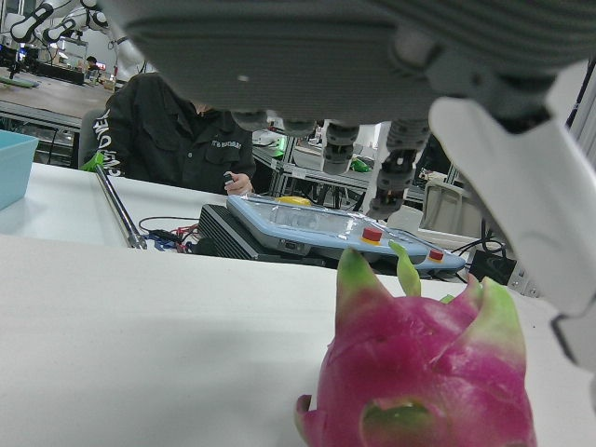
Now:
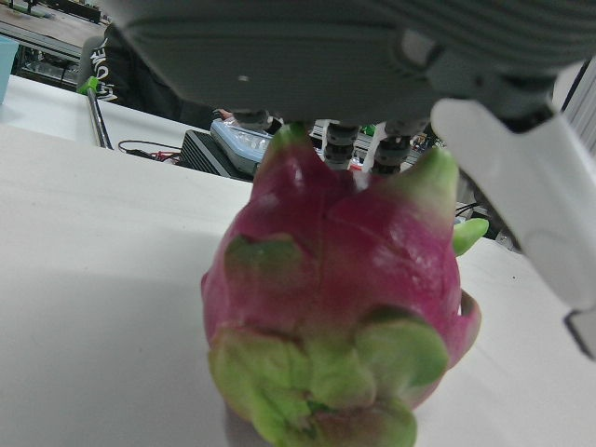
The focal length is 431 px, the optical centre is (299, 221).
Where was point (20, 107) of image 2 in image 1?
[41, 197]
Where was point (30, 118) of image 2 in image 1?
[53, 208]
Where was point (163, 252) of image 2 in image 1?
[241, 364]
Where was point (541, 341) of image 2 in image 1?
[575, 396]
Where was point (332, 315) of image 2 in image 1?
out of view
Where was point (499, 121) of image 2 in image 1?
on the gripper
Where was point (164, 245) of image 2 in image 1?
[238, 355]
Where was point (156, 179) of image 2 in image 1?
[205, 277]
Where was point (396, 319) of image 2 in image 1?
out of view
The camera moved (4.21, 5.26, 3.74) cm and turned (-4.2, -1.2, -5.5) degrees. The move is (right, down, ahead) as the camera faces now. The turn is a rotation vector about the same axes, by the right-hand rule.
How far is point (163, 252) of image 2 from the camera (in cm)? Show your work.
In image 1: (241, 364)
Lens distortion: small
Corrected for the turn = (241, 364) rotated by (4.2, 1.2, 5.5) degrees = (240, 324)
Disparity in x = 240 - 163 = 77 px
Pixels from centre = 240 - 299 = -59 px
Depth = (focal length · move right - pixels from centre · move ahead) / disparity = (431 · 4.21 - (-59) · 3.74) / 77 = (1814.51 - (-220.66)) / 77 = 2035.17 / 77 = 26.4 cm
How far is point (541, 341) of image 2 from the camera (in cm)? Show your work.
In image 1: (575, 396)
Lens distortion: small
Corrected for the turn = (575, 396) rotated by (4.2, 1.2, 5.5) degrees = (563, 388)
Disparity in y = 388 - 341 = 47 px
Pixels from centre = 388 - 221 = 167 px
Depth = (focal length · move down - pixels from centre · move ahead) / disparity = (431 · 5.26 - 167 · 3.74) / 47 = (2267.06 - 624.58) / 47 = 1642.48 / 47 = 34.9 cm
